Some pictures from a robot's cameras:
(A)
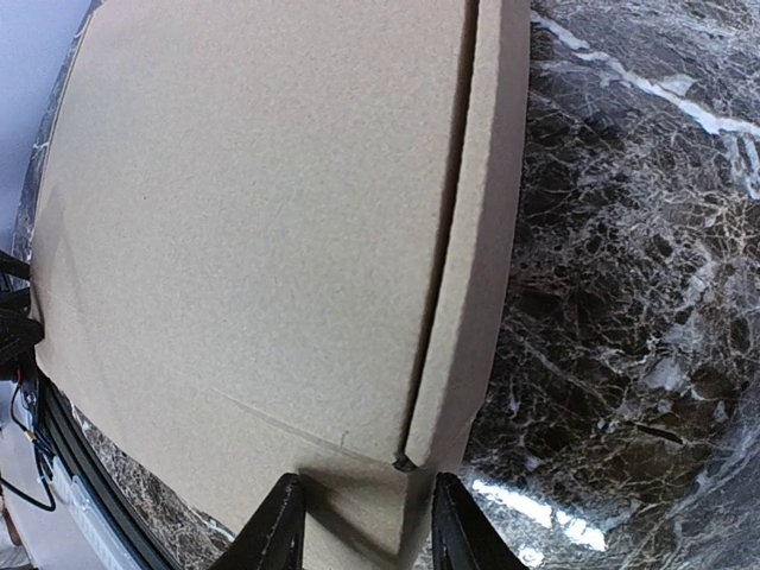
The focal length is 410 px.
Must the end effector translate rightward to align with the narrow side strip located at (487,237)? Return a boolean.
True
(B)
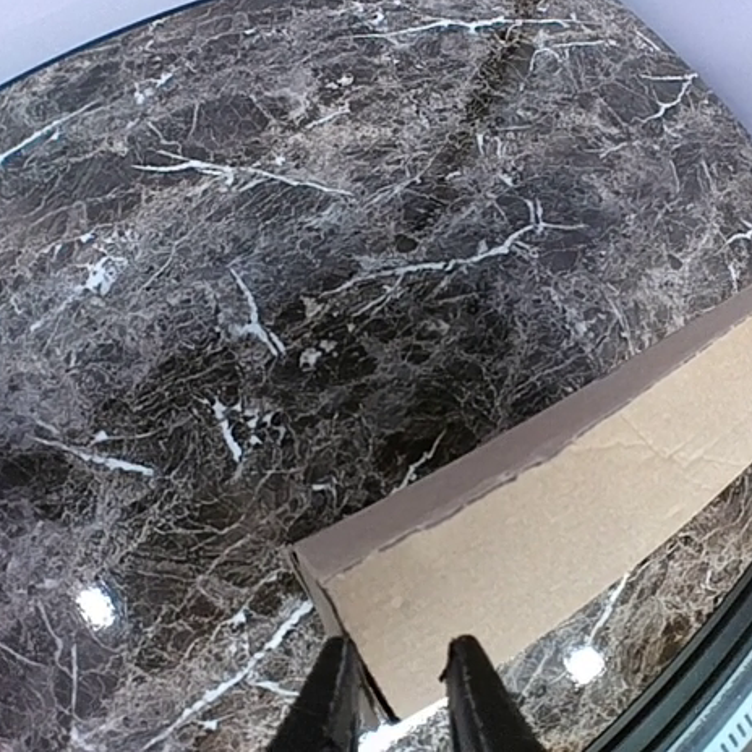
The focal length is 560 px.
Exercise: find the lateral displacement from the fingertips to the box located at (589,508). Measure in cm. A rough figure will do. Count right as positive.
6
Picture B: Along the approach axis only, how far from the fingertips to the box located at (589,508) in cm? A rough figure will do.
7
